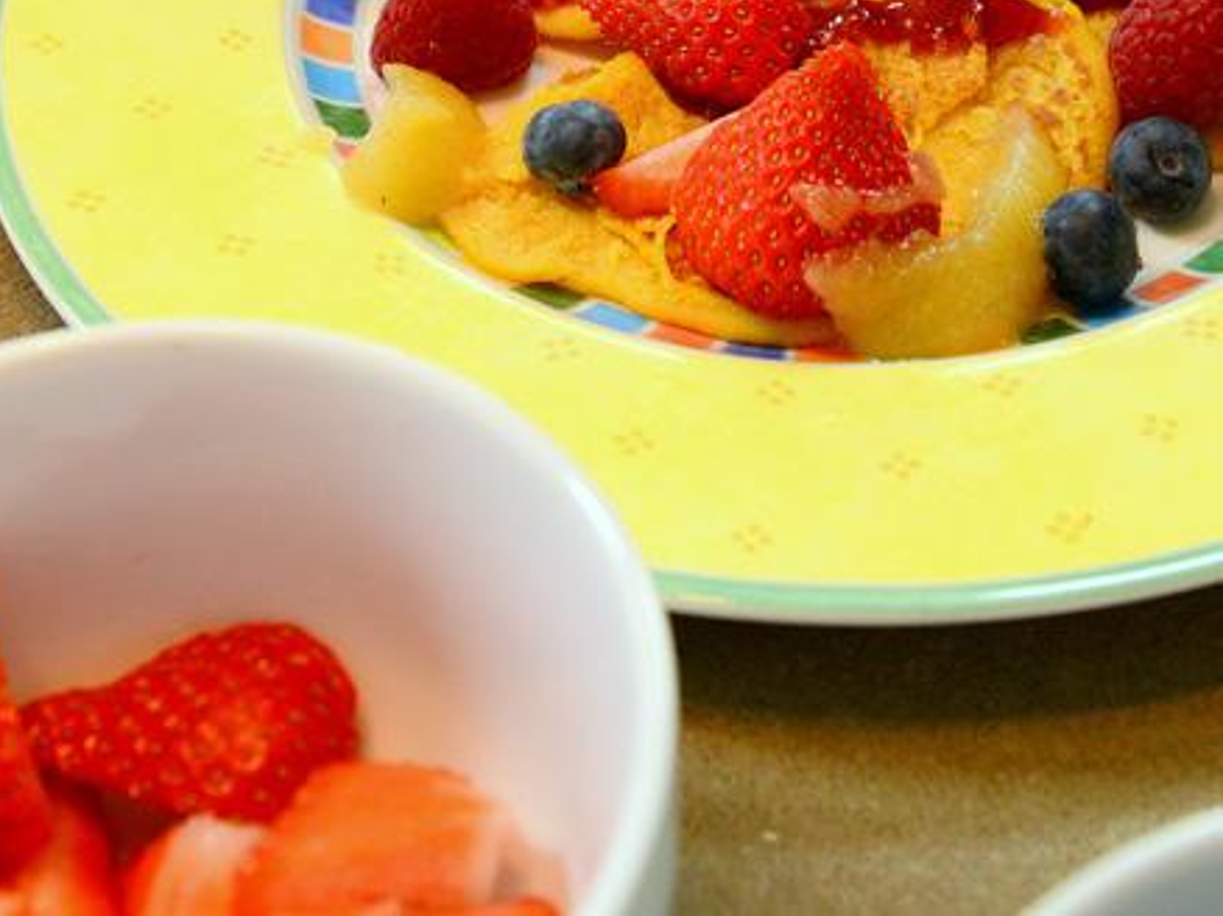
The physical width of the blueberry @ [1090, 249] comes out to 1.7 cm.
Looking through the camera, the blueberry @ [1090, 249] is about 46.1 cm away.
